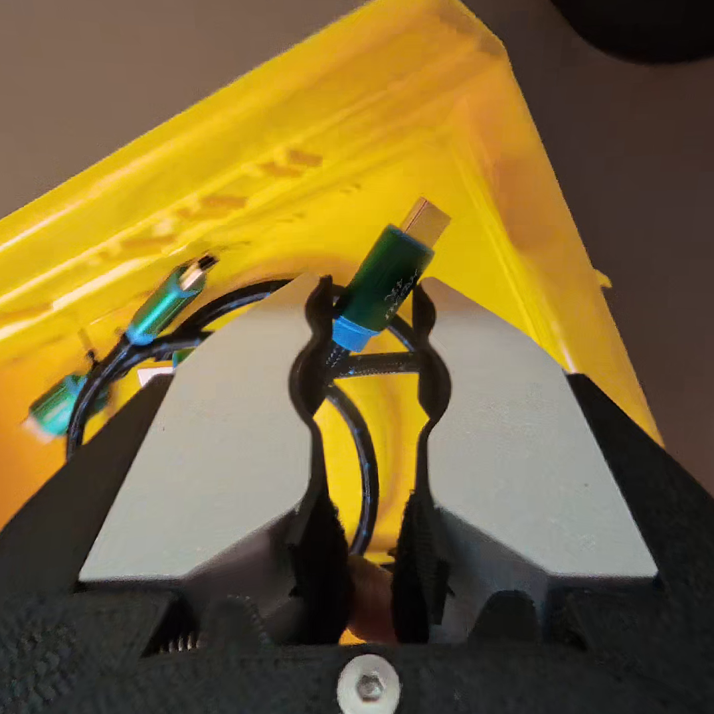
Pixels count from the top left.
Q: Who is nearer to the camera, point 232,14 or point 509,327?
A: point 509,327
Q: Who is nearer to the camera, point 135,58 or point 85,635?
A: point 85,635
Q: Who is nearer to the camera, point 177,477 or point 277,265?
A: point 177,477
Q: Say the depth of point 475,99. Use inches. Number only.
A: 4.9
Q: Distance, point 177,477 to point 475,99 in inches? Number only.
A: 4.2
